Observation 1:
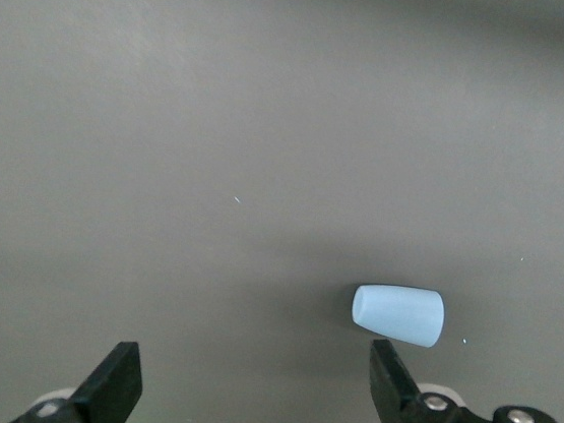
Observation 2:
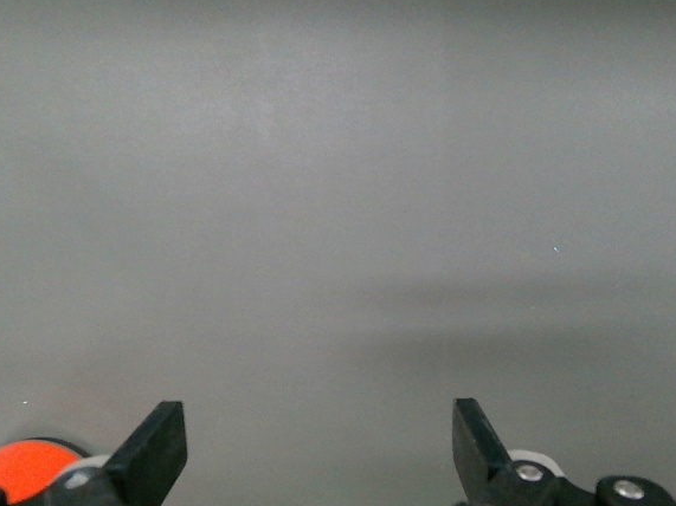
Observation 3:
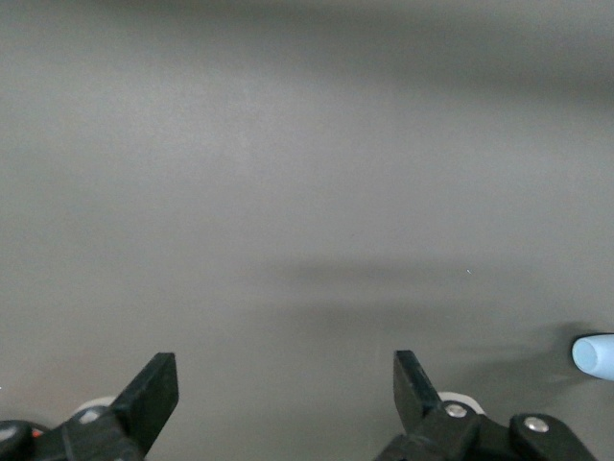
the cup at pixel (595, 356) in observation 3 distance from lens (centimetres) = 55
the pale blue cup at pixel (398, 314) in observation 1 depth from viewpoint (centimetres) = 50
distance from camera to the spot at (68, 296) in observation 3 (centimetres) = 53
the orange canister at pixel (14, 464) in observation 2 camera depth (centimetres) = 58
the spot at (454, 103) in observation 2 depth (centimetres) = 53
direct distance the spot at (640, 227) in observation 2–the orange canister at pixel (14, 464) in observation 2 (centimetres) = 83
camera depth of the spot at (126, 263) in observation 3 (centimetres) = 53
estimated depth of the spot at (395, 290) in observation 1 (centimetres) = 52
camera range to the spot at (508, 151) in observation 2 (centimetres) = 54
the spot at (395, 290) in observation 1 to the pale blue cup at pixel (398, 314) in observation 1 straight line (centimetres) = 3
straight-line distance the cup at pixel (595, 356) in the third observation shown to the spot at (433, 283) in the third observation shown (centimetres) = 26
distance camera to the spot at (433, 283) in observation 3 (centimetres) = 57
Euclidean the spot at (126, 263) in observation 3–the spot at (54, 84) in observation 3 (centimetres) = 26
